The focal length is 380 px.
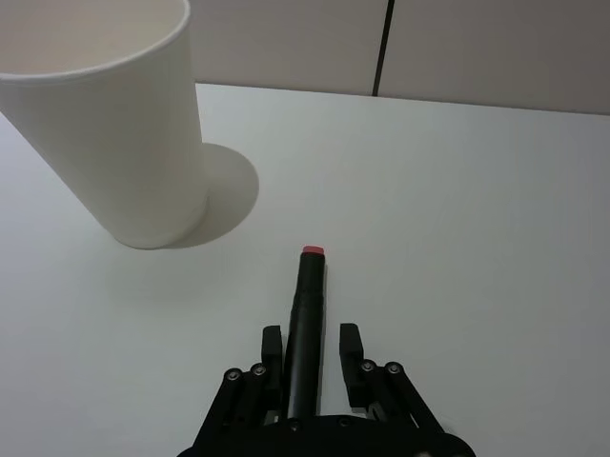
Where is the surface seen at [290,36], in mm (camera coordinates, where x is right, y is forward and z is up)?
(-10, 302, 156)

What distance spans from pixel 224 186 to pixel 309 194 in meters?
0.058

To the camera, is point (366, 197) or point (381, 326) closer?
point (381, 326)

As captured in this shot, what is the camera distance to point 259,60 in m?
0.320

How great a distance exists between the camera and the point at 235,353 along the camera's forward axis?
0.629ft

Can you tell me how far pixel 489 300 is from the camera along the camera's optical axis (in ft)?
0.705

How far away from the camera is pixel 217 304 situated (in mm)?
207

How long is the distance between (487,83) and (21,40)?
325 mm

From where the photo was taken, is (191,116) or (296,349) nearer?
(296,349)

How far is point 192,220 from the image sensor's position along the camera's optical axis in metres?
0.234

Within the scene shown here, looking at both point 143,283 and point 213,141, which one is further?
point 213,141

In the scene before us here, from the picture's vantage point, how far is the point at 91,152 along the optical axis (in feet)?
0.540

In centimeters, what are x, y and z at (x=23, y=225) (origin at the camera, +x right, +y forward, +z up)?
(-17.7, 23.5, 0.2)

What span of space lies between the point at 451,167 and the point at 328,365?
0.543 ft

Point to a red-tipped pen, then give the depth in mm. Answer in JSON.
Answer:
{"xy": [307, 305], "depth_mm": 176}

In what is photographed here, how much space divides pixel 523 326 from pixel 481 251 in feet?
0.157

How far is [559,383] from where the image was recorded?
7.56 inches

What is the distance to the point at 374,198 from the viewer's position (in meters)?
0.249
